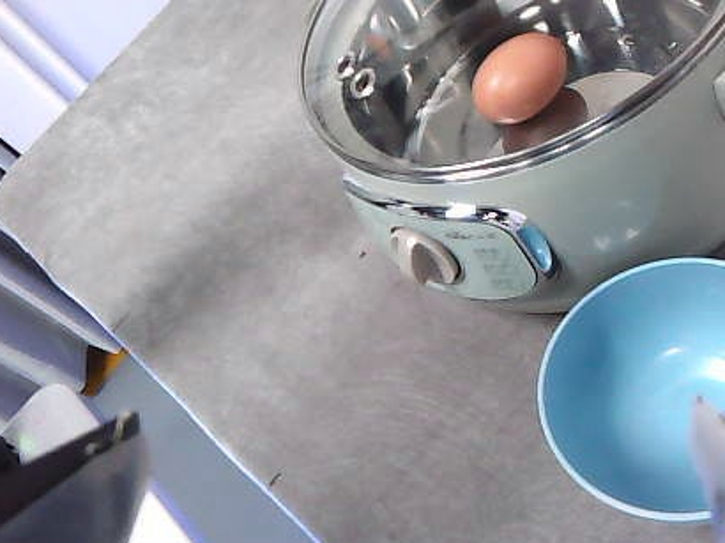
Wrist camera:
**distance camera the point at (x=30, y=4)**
55.0 inches, roughly.

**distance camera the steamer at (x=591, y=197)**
13.3 inches, roughly.

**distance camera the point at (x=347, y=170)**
15.8 inches, roughly.

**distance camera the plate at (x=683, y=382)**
14.5 inches, roughly.

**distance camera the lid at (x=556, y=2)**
18.6 inches, roughly.

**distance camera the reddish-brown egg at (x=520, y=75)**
17.0 inches, roughly.

